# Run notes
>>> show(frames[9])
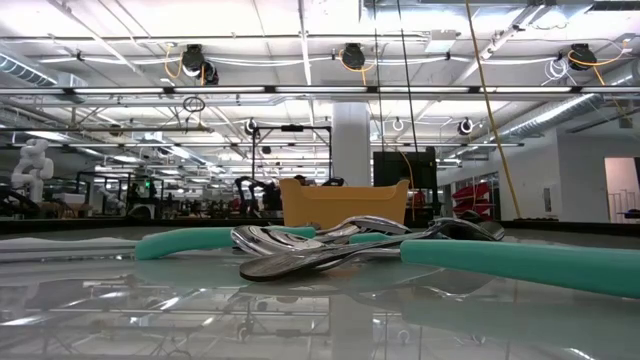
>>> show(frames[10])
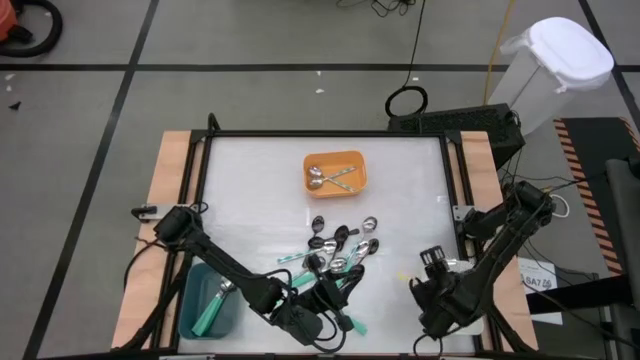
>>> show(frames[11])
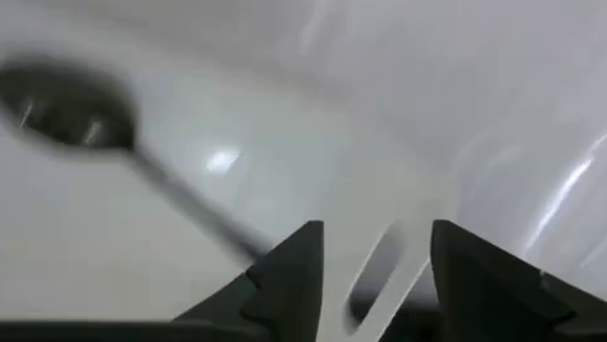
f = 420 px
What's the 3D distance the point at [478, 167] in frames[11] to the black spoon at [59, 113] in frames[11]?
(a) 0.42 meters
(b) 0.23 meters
b
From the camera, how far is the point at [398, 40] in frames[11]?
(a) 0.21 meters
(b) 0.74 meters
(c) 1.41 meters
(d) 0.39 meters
a
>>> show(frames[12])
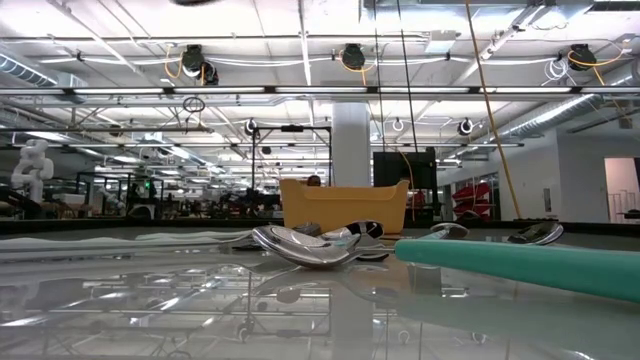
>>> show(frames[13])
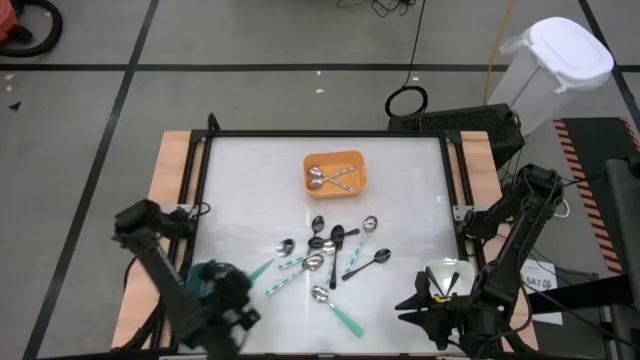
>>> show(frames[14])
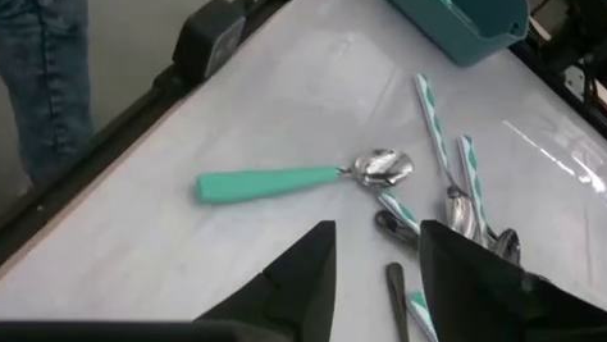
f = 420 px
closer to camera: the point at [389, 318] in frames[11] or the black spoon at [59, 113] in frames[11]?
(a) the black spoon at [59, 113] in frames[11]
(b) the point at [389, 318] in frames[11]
a
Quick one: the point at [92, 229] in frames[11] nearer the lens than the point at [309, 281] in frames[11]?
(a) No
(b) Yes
a
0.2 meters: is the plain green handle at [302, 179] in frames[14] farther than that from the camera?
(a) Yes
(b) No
a
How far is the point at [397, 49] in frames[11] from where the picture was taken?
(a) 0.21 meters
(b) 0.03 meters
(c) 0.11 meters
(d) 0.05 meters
a
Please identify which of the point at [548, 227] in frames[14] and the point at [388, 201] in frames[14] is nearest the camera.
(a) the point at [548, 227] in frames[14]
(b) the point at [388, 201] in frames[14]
b
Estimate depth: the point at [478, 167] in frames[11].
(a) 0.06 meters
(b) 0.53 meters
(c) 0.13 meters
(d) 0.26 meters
d
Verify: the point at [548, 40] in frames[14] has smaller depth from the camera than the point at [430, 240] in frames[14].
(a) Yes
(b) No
b
